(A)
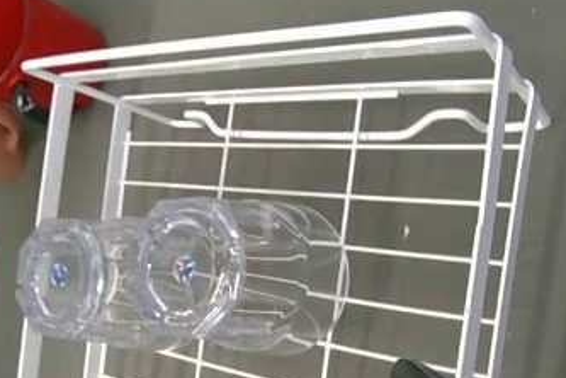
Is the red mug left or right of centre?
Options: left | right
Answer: left
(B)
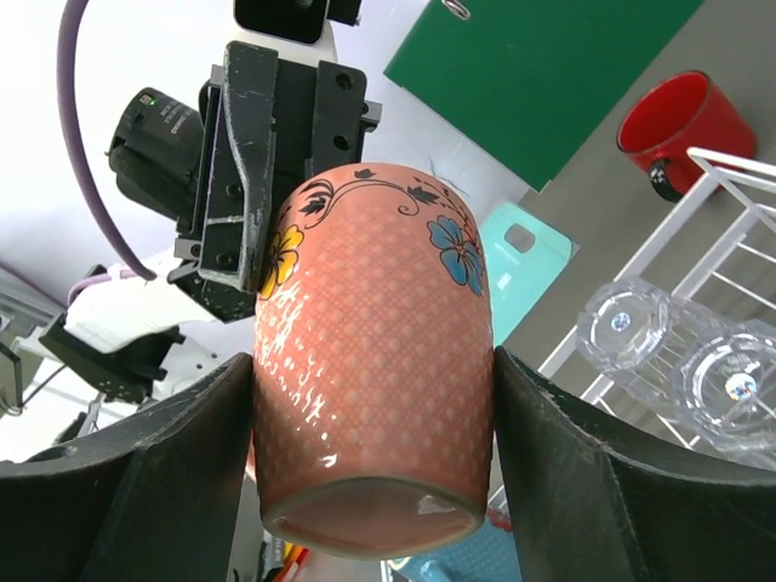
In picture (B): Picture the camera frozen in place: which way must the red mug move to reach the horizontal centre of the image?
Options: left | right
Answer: left
